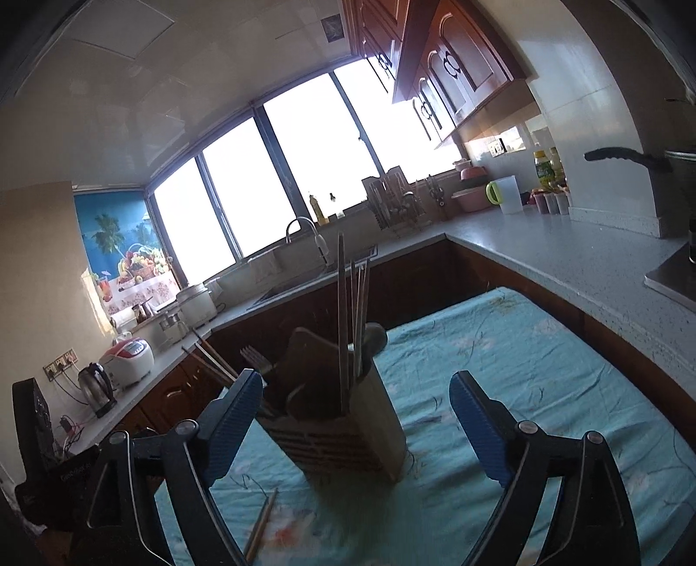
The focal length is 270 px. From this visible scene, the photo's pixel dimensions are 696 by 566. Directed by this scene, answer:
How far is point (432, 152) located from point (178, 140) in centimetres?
202.6

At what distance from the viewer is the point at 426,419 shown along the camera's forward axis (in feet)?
1.041

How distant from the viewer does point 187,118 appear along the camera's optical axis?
135.6cm

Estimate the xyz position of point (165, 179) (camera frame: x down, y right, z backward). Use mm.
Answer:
(-1100, -1735, -1833)

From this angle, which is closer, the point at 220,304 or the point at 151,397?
the point at 151,397

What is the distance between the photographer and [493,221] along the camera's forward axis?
0.972m

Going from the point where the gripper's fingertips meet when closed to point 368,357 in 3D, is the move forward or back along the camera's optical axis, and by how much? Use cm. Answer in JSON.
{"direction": "forward", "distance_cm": 12.8}

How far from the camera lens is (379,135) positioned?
1684mm

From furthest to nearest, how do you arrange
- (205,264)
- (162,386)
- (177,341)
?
1. (205,264)
2. (177,341)
3. (162,386)

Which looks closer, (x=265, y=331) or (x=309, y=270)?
(x=265, y=331)

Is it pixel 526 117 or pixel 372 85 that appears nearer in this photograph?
pixel 526 117

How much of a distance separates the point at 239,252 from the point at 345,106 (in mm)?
1426

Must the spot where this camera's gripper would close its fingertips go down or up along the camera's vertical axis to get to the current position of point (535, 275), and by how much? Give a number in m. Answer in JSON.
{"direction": "up", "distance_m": 0.082}

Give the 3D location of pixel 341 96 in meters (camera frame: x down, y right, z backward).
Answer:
(-1.522, -0.093, -1.597)

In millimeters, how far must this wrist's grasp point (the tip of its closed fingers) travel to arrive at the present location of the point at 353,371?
117

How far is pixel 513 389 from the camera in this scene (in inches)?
11.35

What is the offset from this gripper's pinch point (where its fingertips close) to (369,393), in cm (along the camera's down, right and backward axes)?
(5.2, 1.4, -11.0)

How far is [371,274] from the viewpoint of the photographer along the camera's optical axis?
49.67 inches

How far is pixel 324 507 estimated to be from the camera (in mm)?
239

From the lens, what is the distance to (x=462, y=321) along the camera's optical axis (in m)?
0.498

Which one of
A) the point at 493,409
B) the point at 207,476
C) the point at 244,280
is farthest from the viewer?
the point at 244,280

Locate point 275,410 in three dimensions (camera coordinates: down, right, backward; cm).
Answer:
(12.5, -8.8, -27.4)

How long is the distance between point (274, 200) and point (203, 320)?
3.407 feet

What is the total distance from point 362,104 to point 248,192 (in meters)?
1.121

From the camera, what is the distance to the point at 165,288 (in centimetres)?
189.4

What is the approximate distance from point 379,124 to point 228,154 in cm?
123.3

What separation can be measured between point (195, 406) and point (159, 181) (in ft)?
6.779
